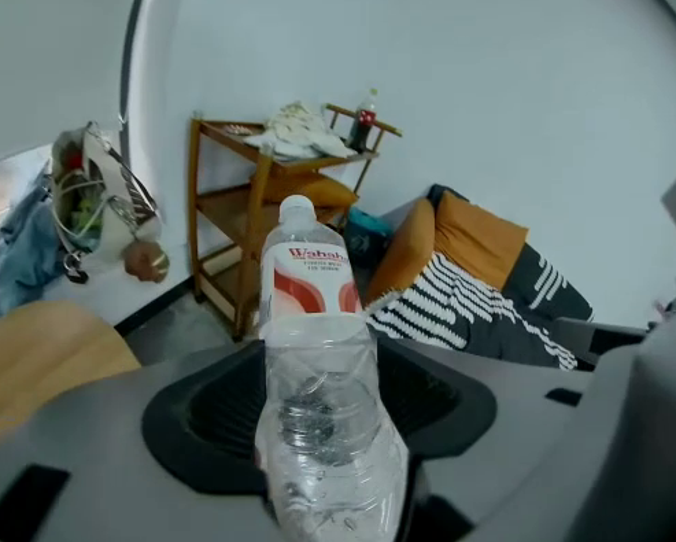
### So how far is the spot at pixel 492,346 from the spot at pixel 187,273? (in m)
1.20 m

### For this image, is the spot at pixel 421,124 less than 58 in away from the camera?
Yes

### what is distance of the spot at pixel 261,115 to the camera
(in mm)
500 mm

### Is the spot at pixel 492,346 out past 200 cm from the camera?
No

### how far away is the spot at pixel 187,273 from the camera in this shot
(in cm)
67 cm

